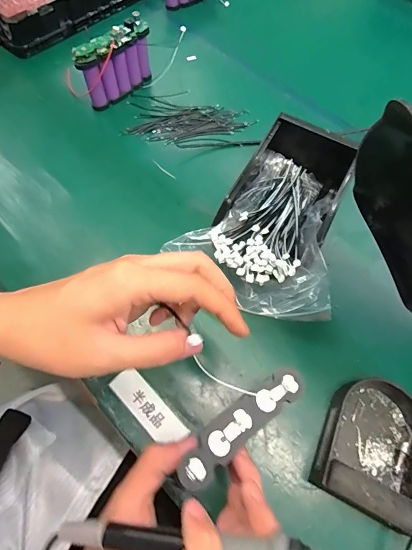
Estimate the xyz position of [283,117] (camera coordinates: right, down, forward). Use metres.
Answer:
(0.090, -0.185, 0.398)

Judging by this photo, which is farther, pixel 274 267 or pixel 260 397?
pixel 274 267

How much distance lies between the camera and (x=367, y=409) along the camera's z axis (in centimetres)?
35.6

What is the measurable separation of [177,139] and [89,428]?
37.9 centimetres

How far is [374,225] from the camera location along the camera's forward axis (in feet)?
1.116

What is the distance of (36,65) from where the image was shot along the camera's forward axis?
54.2cm

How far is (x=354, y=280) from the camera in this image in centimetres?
42.0

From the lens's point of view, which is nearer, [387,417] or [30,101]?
[387,417]

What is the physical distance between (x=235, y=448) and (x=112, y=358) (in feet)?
0.366

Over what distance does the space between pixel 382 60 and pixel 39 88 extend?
2.236 feet

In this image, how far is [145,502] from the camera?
270mm

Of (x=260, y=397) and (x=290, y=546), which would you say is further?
(x=260, y=397)

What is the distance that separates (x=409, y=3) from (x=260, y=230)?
0.657 meters

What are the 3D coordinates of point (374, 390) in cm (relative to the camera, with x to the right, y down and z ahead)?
(15.8, 10.2, 36.1)

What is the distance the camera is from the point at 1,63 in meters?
0.538

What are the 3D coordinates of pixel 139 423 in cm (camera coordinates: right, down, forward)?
(-5.9, 12.6, 34.7)

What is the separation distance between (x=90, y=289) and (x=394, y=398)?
0.294 metres

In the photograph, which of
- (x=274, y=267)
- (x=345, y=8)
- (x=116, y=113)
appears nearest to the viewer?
(x=274, y=267)

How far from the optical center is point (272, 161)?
429 mm

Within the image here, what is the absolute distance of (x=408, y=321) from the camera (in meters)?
0.416

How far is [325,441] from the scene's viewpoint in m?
0.334

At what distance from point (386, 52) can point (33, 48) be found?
27.06 inches

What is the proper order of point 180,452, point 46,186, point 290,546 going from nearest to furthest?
1. point 290,546
2. point 180,452
3. point 46,186
